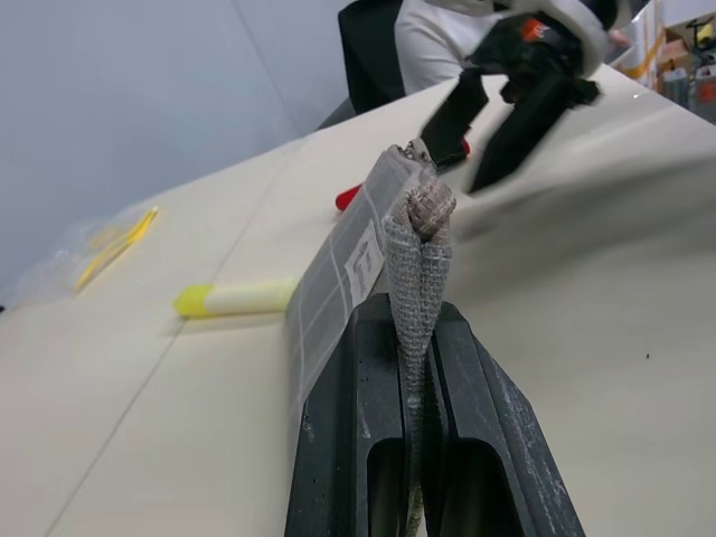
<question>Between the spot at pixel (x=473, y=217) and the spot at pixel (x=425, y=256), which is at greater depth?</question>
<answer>the spot at pixel (x=473, y=217)</answer>
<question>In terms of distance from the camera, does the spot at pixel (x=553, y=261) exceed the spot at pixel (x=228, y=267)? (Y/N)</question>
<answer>N</answer>
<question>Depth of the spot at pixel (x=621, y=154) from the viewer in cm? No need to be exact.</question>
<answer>30cm</answer>
